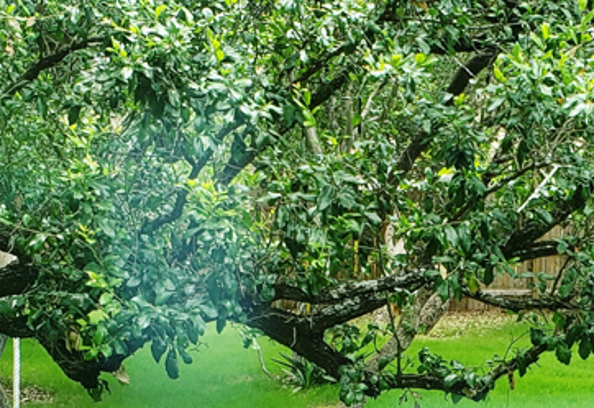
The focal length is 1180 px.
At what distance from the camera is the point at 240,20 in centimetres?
459

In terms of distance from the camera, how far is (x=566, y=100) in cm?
394

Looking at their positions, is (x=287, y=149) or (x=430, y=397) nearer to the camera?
(x=287, y=149)

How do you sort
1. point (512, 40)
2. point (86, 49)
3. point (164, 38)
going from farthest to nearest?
point (512, 40) → point (86, 49) → point (164, 38)

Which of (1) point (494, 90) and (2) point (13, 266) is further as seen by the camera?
(2) point (13, 266)

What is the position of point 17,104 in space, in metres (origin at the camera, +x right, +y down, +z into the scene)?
(-1.12, -0.40, 4.93)

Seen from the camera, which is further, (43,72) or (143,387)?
(143,387)

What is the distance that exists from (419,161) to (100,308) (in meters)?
1.84

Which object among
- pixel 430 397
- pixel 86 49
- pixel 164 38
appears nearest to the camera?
pixel 164 38

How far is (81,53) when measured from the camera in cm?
453

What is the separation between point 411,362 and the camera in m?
5.57

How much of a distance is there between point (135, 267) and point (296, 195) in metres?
0.61

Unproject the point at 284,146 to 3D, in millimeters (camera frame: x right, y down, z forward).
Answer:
(-45, -221, 4618)

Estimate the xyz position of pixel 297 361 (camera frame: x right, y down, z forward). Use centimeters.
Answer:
(1, 164, 1225)

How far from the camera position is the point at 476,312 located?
1891 cm

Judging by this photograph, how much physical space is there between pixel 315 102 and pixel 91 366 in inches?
61.3

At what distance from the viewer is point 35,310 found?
14.2 feet

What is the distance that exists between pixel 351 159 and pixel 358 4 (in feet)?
2.00

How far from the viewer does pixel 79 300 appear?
4079 millimetres

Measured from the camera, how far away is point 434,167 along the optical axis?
485 cm

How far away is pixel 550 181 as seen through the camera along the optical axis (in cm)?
427

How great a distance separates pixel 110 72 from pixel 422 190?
4.43 feet

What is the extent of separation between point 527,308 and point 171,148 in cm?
165
